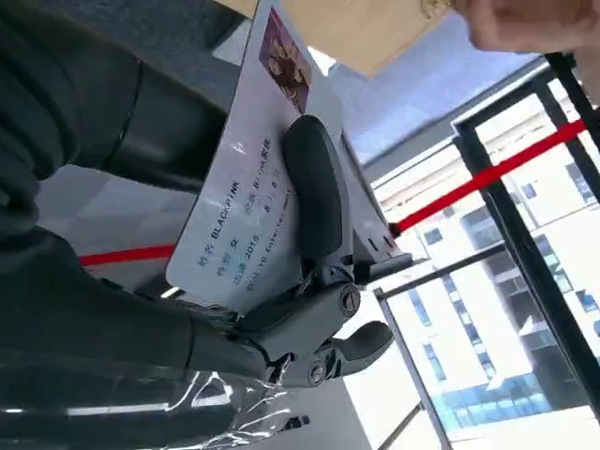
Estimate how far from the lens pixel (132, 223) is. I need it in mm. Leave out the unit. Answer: 2744
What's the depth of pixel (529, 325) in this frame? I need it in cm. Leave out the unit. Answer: 317.1
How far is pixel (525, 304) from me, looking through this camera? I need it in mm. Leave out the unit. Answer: 3191
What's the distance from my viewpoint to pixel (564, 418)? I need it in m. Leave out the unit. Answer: 2.986
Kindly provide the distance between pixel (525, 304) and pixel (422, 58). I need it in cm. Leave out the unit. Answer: 217.2
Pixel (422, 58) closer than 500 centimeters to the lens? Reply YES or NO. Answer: YES
